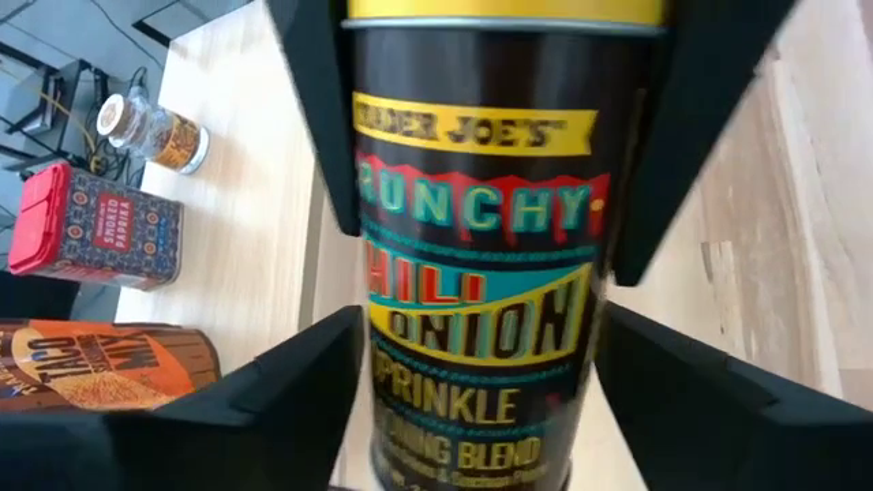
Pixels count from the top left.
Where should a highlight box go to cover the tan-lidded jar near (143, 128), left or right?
Left.

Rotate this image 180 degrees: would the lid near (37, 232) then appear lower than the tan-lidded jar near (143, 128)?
No.

